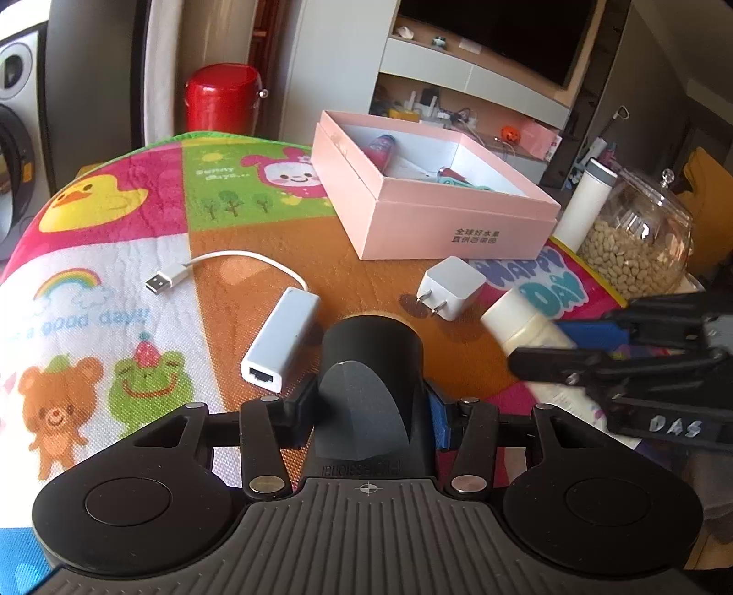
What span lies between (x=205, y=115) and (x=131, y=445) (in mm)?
1100

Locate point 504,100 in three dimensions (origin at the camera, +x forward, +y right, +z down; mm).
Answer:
(1826, 888, -1304)

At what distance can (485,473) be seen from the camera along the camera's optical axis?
63 mm

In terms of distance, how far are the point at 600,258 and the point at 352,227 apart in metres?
0.581

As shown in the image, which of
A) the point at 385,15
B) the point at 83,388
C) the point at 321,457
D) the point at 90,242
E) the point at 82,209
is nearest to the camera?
the point at 321,457

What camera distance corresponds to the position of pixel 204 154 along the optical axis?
343 millimetres

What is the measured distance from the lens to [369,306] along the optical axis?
0.728 ft

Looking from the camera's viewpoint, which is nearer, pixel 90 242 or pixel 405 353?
pixel 405 353

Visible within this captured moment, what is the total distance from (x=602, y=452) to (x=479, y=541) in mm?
39

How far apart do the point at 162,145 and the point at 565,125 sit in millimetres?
2853

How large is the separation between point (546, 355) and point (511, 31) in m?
2.360

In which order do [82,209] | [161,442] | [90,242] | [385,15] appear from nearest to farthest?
[161,442] → [90,242] → [82,209] → [385,15]

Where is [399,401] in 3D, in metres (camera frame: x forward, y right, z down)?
(0.114, 0.011, 0.034)

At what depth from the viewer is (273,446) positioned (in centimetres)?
7.2

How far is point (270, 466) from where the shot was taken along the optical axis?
0.216 ft

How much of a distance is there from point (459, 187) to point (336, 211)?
11.5 cm

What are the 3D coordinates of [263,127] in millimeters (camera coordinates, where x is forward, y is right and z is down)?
(1530, -526, -888)

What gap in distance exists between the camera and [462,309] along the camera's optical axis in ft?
0.742

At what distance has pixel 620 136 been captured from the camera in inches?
103.25

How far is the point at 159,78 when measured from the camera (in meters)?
0.716

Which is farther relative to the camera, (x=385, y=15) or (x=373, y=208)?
(x=385, y=15)

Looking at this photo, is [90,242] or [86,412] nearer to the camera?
[86,412]

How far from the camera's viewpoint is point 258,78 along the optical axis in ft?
2.945
